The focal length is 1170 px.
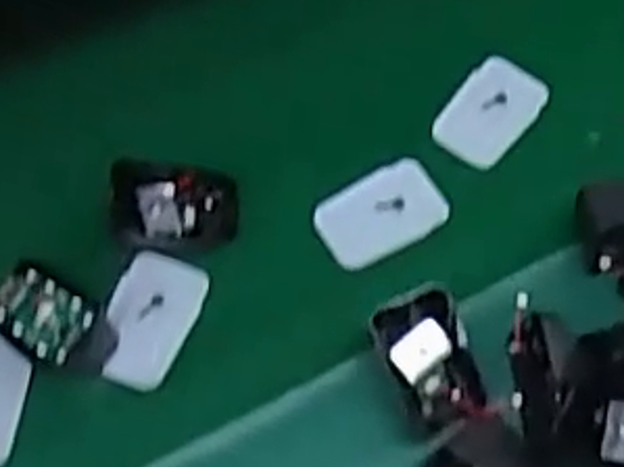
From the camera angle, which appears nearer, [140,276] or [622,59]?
[140,276]

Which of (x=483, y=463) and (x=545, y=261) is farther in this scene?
(x=545, y=261)

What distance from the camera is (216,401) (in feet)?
2.050

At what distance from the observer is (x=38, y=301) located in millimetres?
610

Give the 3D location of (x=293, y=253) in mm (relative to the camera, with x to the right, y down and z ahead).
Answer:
(-10, 11, 649)

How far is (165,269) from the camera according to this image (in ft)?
2.099

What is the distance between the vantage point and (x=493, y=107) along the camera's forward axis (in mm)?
689

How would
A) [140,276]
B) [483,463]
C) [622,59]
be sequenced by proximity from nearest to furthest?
[483,463] < [140,276] < [622,59]

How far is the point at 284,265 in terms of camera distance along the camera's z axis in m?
0.646

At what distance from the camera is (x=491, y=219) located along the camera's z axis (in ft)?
2.173

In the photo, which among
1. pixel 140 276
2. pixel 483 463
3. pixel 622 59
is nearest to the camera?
pixel 483 463

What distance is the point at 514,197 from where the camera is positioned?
666mm

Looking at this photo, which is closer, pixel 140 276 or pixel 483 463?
pixel 483 463

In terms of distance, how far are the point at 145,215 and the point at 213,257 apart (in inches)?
1.72

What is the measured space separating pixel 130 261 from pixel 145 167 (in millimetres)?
51

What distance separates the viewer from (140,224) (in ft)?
2.091

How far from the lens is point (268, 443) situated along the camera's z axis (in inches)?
23.54

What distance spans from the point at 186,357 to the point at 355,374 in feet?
0.304

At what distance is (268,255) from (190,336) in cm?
6.1

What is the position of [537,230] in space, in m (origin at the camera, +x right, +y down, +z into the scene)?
(0.130, -0.002, 0.668)

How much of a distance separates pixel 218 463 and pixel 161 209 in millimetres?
140

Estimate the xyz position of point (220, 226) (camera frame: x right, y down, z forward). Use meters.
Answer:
(-0.050, -0.004, 0.648)

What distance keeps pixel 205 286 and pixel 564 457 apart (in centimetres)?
21.2
